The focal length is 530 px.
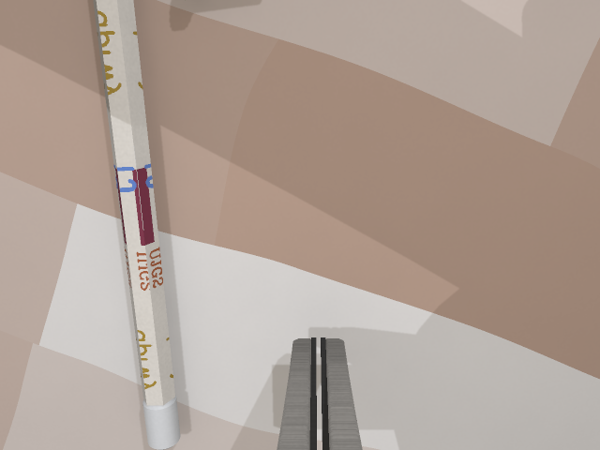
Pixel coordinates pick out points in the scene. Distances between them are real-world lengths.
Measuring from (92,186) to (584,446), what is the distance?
151mm

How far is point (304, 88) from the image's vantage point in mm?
124

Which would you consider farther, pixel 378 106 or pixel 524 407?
pixel 524 407

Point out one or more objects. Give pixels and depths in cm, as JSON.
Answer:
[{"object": "pencil", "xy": [138, 215], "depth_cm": 12.6}]

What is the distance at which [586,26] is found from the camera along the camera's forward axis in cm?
11.7

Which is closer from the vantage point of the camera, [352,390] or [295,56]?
[295,56]

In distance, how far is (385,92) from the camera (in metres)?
0.123

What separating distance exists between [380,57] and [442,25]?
1.5cm

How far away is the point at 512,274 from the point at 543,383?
34mm

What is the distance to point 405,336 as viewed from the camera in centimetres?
14.2

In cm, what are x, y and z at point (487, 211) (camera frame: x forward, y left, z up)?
(13.1, -4.6, 0.3)

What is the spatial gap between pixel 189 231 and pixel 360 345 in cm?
5.4

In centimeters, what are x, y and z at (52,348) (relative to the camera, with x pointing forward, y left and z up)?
(14.7, 6.9, -3.4)

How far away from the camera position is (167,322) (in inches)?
5.44

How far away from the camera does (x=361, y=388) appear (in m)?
0.147

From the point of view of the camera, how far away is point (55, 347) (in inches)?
5.79

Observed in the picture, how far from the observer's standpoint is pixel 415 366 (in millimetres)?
144

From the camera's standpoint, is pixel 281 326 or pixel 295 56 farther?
pixel 281 326
